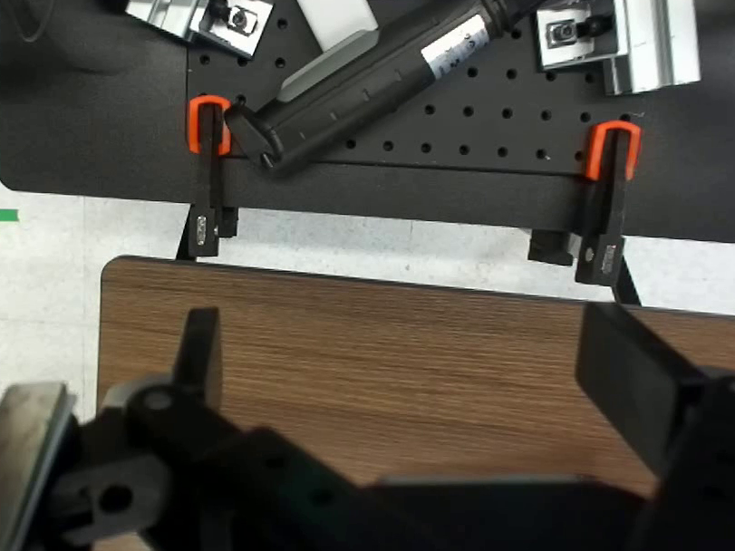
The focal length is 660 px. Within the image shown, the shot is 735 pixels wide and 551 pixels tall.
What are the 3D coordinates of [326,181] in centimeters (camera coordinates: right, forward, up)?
(-3.3, 52.3, 7.4)

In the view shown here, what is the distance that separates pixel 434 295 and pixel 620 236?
5.64 inches

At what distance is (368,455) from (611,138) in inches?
12.53

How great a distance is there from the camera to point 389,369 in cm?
56.1

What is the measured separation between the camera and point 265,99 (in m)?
0.504

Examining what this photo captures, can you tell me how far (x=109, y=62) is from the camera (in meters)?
0.496

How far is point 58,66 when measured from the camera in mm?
495

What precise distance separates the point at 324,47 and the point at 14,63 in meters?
0.245

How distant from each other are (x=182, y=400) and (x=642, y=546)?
2.81 inches

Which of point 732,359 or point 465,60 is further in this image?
point 732,359

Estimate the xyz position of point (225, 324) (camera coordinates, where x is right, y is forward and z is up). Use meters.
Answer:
(-0.119, 0.547, -0.041)

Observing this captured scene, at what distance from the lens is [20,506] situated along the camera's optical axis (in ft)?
0.275

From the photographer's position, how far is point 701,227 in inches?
21.48

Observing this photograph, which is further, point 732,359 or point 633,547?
point 732,359

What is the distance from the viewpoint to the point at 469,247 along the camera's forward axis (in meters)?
1.214

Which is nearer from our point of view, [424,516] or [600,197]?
[424,516]

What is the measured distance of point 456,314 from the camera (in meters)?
0.553

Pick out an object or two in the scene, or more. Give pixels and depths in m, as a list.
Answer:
- black bench [101,111]: 0.504 m
